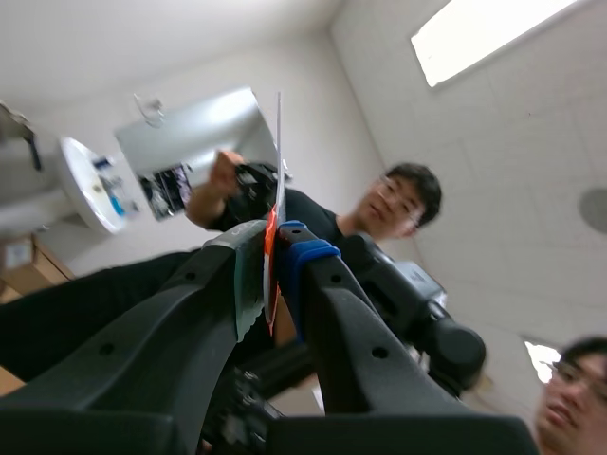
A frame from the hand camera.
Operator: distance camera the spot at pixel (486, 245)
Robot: The camera is separated from the spot at pixel (486, 245) by 195 centimetres.
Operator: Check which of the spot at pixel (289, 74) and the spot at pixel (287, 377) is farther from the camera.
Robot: From the camera's viewpoint, the farther of the spot at pixel (289, 74) and the spot at pixel (287, 377) is the spot at pixel (289, 74).
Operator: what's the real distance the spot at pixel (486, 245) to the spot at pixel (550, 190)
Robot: The straight-line distance between the spot at pixel (486, 245) and the spot at pixel (550, 190) is 57 centimetres.
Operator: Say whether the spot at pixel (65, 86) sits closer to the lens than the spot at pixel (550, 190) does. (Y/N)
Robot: N
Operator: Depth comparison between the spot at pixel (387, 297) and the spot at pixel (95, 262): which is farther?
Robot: Of the spot at pixel (387, 297) and the spot at pixel (95, 262), the one farther from the camera is the spot at pixel (95, 262).
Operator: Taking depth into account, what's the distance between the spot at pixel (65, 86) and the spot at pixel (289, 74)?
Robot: The estimated distance from the spot at pixel (289, 74) to the spot at pixel (65, 86) is 123 centimetres.
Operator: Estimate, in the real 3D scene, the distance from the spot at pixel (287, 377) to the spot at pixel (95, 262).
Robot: The 3D distance between the spot at pixel (287, 377) and the spot at pixel (95, 262) comes to 187 centimetres.
